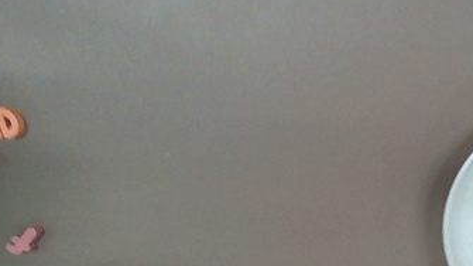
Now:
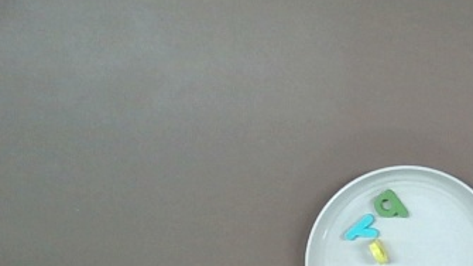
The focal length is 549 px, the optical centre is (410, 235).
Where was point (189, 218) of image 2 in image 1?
[302, 165]
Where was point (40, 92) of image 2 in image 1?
[118, 8]
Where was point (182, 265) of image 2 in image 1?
[293, 220]
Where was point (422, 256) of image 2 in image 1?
out of view
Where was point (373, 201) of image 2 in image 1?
out of view
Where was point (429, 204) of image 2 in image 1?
out of view
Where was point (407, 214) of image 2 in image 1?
out of view
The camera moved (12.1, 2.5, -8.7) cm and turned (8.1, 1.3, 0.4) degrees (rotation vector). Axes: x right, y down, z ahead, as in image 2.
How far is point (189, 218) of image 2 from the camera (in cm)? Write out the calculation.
In image 1: (302, 165)
Lens distortion: small
Without the rotation = (302, 165) rotated by (-8.1, -1.3, -0.4) degrees = (290, 244)
Parallax in x = 290 - 189 = 101 px
Pixels from centre = 290 - 410 = -120 px
Depth = (focal length * move right - pixels from centre * move ahead) / parallax = (549 * 12.1 - (-120) * (-8.7)) / 101 = (6642.9 - 1044) / 101 = 5598.9 / 101 = 55.4 cm
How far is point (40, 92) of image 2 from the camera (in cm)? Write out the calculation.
In image 1: (118, 8)
Lens distortion: too large to triangulate
Depth by eye: about 52.5 cm
